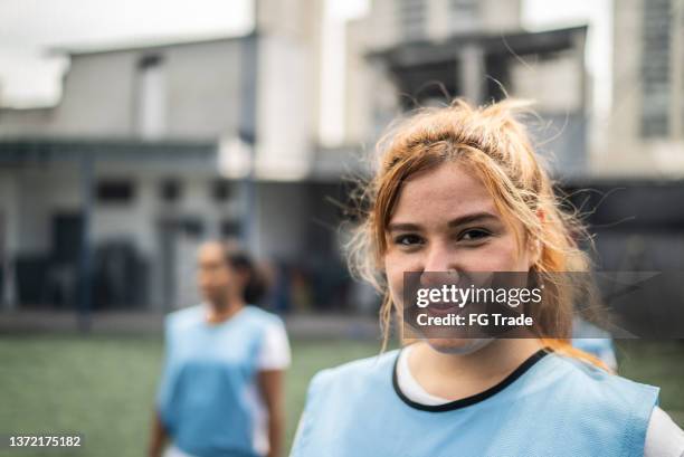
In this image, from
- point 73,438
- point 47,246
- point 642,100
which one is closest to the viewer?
point 73,438

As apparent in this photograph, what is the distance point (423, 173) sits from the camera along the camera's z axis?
71 centimetres

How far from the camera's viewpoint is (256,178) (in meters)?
11.0

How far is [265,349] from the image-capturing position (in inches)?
88.9

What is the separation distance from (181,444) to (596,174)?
6.40m

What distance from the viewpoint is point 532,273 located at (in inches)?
28.1

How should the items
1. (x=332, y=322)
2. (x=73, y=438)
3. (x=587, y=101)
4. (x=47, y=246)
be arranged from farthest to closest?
(x=47, y=246)
(x=332, y=322)
(x=587, y=101)
(x=73, y=438)

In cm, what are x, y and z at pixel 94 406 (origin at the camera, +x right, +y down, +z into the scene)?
(-184, 132, 472)

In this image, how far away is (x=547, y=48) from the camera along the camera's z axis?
416 centimetres

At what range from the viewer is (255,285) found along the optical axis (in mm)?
2713

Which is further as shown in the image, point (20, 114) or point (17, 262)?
point (17, 262)

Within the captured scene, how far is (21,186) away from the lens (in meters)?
11.3

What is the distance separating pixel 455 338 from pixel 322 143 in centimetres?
1096

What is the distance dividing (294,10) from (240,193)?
3196mm

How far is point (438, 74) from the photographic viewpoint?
6.12 metres

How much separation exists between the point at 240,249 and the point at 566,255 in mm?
2190

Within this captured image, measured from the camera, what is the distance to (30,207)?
11.5 metres

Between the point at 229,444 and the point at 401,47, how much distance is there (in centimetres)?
376

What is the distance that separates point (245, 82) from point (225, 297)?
367 inches

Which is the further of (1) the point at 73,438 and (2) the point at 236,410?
(2) the point at 236,410

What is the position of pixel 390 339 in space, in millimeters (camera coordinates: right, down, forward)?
(81, 185, 1060)

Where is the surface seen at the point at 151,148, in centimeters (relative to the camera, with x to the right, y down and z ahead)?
(-287, -121, 955)

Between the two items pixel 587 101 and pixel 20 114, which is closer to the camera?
pixel 587 101
